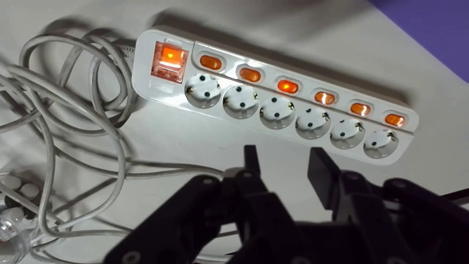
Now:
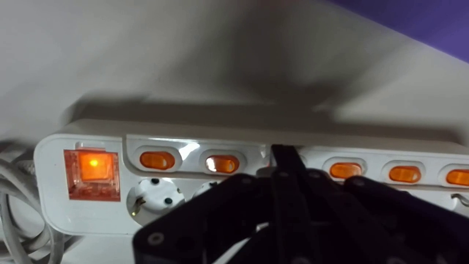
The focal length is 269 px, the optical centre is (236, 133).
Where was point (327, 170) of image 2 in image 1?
[313, 95]
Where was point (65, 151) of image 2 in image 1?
[156, 42]
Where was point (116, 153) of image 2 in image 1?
[188, 51]
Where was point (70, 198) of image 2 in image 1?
[151, 74]
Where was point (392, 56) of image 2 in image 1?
[377, 31]
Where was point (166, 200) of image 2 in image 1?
[206, 93]
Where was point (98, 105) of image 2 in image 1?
[174, 18]
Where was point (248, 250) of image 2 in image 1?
on the gripper
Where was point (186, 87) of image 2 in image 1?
[236, 20]
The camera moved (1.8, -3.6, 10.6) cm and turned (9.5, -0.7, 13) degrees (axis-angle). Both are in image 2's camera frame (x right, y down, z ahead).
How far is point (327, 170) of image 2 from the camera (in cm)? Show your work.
Same point in image 1: (313, 95)
Lens distortion: small
Without the rotation = (313, 95) rotated by (-9.5, 0.7, -13) degrees = (310, 123)
Parallax in y = 123 - 170 = -47 px
Pixels from centre = 123 - 133 = -10 px
Depth = (focal length * move down - pixels from centre * move ahead) / parallax = (269 * (-3.6) - (-10) * 10.6) / (-47) = (-968.4 - (-106)) / (-47) = -862.4 / (-47) = 18.3 cm
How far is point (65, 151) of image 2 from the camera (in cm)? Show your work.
Same point in image 1: (156, 42)
Lens distortion: small
Without the rotation = (156, 42) rotated by (-9.5, 0.7, -13) degrees = (150, 108)
Parallax in x = 150 - 65 = 85 px
Pixels from centre = 150 - 236 = -86 px
Depth = (focal length * move right - pixels from centre * move ahead) / parallax = (269 * 1.8 - (-86) * 10.6) / 85 = (484.2 - (-911.6)) / 85 = 1395.8 / 85 = 16.4 cm
